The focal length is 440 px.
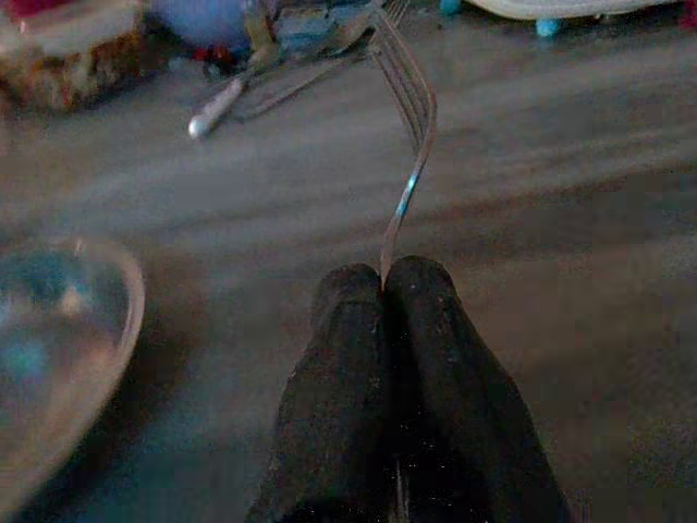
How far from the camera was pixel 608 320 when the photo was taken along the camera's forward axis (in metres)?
0.143

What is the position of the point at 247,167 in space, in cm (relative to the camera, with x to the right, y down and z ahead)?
(-6.2, -5.5, 27.2)

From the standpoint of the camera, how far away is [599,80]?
244 millimetres

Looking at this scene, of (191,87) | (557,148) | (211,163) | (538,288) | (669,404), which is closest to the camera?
(669,404)

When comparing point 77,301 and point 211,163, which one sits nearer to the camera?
point 77,301

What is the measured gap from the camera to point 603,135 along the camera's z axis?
20.9cm

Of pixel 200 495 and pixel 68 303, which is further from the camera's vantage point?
pixel 68 303

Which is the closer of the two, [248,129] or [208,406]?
[208,406]

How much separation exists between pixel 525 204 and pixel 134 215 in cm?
21.4

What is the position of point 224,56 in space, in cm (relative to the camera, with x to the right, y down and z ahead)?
(-11.2, -18.1, 39.9)

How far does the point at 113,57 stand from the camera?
398mm

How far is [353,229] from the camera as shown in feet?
0.675

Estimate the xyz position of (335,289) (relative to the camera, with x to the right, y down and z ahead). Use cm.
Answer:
(-0.2, 0.6, 8.4)

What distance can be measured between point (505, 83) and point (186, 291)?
216mm

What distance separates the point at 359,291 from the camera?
0.080m

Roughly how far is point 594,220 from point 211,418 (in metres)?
0.162

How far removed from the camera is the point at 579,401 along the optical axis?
0.126 meters

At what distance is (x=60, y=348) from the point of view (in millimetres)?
177

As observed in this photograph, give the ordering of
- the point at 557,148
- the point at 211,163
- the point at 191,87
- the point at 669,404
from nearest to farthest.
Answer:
1. the point at 669,404
2. the point at 557,148
3. the point at 211,163
4. the point at 191,87

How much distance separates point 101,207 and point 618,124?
292mm

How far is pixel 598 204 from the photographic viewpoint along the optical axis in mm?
180

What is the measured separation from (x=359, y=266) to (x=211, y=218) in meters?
0.165

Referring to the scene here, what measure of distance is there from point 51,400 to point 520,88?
0.275 meters
